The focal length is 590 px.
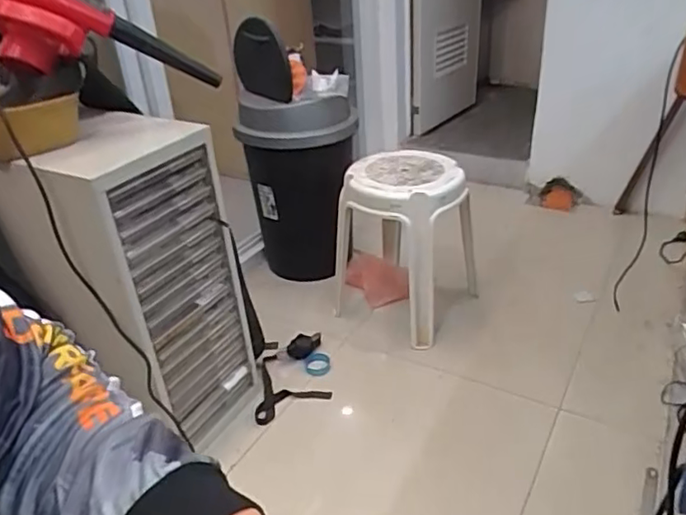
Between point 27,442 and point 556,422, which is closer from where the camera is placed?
point 27,442

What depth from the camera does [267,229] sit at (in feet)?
6.61

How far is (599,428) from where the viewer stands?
131.2 cm

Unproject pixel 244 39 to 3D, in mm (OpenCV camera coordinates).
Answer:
(-291, -649, 1780)

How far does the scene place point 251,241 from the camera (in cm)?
206.5

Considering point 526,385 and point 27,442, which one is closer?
point 27,442

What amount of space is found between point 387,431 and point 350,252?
65.6 centimetres

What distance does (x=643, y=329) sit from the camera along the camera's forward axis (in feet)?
5.20

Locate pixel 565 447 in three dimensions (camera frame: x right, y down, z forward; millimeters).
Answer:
(511, 438, 1320)

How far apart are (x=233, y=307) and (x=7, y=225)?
480 mm

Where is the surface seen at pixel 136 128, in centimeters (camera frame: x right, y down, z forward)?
(-40.6, -25.5, 119.7)

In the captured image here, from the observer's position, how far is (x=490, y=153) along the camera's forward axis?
249.1 centimetres

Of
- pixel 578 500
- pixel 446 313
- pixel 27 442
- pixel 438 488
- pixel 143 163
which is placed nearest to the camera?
pixel 27 442

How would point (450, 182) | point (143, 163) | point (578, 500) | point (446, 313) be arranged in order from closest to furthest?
point (143, 163)
point (578, 500)
point (450, 182)
point (446, 313)

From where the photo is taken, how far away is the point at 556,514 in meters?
1.24

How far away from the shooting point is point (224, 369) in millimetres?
1420

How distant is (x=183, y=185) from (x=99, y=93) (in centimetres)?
33.2

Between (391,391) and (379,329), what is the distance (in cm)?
23.6

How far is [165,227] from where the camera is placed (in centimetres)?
116.8

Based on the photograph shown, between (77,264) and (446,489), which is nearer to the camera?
(77,264)

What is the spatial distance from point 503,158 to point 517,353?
3.870 ft

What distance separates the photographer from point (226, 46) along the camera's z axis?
272.3cm

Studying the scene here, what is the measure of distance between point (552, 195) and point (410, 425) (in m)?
1.39
